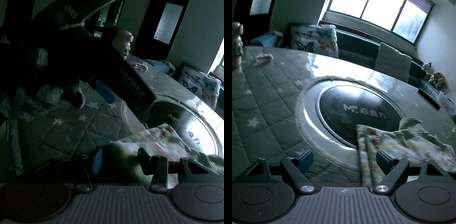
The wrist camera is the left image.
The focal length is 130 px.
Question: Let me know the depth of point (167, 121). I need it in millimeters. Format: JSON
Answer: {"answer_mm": 288}

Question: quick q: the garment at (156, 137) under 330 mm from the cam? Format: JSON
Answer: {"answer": true}

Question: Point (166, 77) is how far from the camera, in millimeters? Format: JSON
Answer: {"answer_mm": 592}

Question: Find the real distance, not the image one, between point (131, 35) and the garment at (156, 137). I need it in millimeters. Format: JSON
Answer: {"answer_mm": 481}

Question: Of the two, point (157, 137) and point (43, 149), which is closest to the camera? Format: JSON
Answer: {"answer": "point (43, 149)"}

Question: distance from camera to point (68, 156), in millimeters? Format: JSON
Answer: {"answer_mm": 158}

